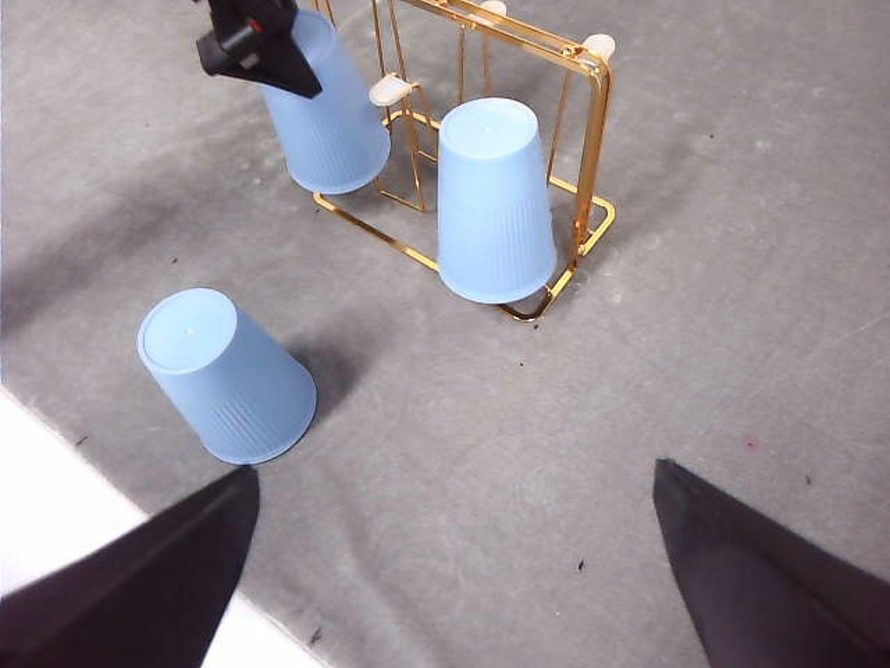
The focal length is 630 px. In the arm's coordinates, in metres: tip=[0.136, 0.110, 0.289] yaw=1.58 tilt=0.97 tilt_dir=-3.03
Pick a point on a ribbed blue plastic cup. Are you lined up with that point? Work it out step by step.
Ribbed blue plastic cup: at (237, 386)
Where the gripper would land if lowered vertically: (523, 660)
Offset right in the picture ≈ -0.152 m
Offset up in the picture ≈ 0.131 m
Picture right, in the arm's axes = (cos(yaw), sin(yaw)) = (cos(1.58), sin(1.58)) = (-0.009, 1.000)
Picture up, in the arm's axes = (-sin(yaw), cos(yaw)) = (-1.000, -0.009)
Move = offset right * picture right + offset up * picture up = -0.152 * (-0.009, 1.000) + 0.131 * (-1.000, -0.009) = (-0.130, -0.153) m
Goal = tip + move = (0.136, 0.110) + (-0.130, -0.153) = (0.006, -0.043) m
Distance to move = sqrt((-0.130)^2 + (-0.153)^2) = 0.201 m
Lined up (within 0.02 m)? 0.201 >= 0.02, so no
